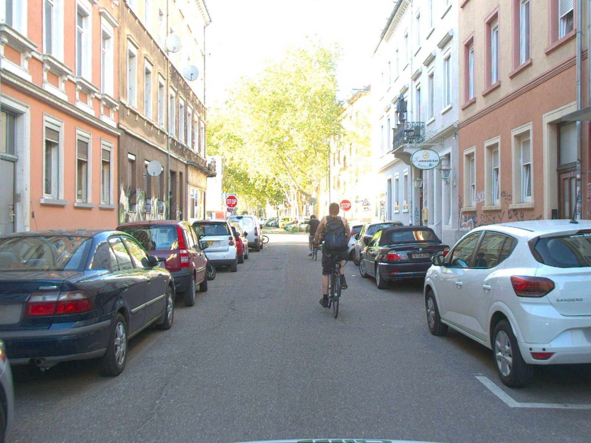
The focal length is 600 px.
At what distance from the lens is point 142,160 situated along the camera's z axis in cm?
2420

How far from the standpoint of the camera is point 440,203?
2414 centimetres

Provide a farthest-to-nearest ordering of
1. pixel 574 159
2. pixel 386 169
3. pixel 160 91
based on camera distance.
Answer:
pixel 386 169 → pixel 160 91 → pixel 574 159

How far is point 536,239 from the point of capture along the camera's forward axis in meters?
5.68

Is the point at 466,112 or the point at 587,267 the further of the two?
the point at 466,112

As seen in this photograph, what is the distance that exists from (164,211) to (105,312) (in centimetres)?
2309

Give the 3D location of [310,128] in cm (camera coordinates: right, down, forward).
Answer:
(165, -938, 6312)

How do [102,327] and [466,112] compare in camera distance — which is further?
[466,112]

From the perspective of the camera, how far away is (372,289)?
43.7 ft

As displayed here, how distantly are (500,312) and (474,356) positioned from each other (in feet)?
3.31

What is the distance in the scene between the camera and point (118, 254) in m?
6.42

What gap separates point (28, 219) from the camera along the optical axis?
45.0 feet

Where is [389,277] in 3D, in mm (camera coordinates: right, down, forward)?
(2054, 1166, 12997)

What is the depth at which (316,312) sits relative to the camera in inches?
390

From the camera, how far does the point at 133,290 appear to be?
6.49 meters

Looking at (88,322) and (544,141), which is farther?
(544,141)

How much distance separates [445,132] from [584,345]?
17.7m

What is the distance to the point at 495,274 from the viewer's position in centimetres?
612

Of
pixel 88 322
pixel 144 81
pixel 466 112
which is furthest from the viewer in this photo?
pixel 144 81

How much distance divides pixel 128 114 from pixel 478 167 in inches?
494

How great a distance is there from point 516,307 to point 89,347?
3.86 meters

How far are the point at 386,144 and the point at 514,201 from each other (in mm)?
21457

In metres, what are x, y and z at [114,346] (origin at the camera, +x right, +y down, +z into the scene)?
(-1.73, 1.14, 5.78)
